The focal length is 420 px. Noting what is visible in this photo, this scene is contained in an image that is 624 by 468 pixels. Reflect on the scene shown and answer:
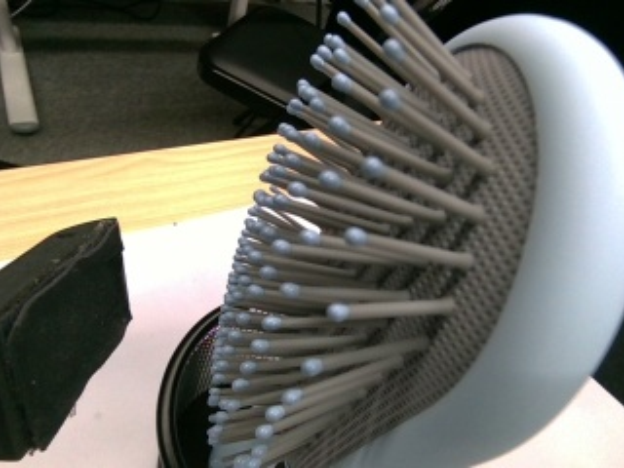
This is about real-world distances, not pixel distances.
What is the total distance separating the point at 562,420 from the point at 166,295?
0.935ft

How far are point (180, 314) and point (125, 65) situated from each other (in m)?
1.465

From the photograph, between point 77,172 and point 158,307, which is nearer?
point 158,307

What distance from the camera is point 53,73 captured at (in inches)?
51.64

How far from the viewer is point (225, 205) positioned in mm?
356

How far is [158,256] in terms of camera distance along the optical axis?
0.925 ft

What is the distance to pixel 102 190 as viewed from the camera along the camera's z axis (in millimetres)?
327

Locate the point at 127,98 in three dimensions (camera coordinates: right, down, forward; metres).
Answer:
(-0.594, -0.437, 1.341)

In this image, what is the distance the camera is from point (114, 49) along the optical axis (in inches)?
58.59

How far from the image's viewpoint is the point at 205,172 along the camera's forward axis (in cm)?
37.3

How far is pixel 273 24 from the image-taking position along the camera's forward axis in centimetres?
102.3

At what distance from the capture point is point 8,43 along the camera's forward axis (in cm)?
124.8

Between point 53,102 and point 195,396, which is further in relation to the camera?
point 53,102

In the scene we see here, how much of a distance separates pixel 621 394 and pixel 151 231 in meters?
0.276

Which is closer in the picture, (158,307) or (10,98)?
(158,307)

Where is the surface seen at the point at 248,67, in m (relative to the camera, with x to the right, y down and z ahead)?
(-0.135, -0.355, 0.893)

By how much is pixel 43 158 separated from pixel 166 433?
1199 millimetres
